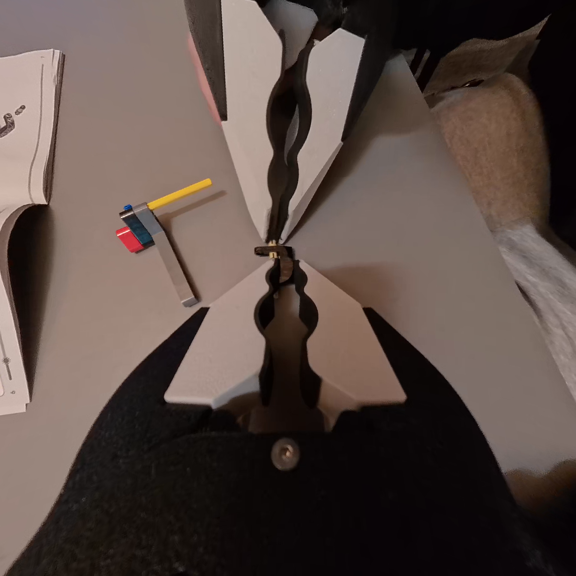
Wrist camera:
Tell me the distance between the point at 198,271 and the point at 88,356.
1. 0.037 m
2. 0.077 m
2.
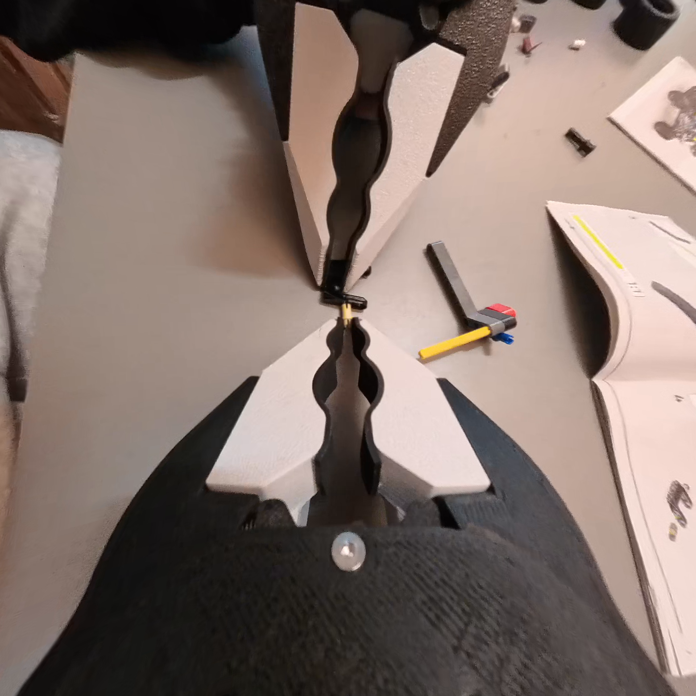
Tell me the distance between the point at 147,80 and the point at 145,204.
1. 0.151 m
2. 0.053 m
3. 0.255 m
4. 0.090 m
4.
